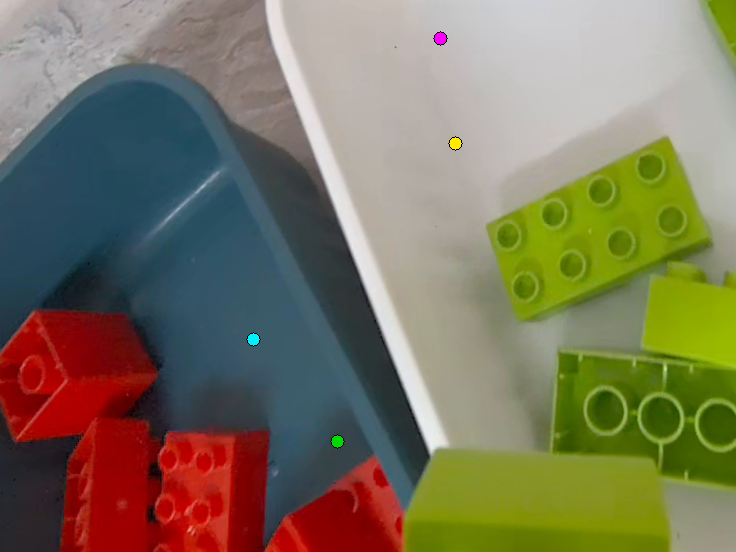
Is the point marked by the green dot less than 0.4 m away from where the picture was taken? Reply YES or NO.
YES

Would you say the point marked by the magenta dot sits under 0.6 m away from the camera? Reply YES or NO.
YES

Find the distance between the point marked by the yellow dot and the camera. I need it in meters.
0.246 m

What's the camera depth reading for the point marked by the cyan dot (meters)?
0.292 m

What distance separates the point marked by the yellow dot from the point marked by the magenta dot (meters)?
0.039 m

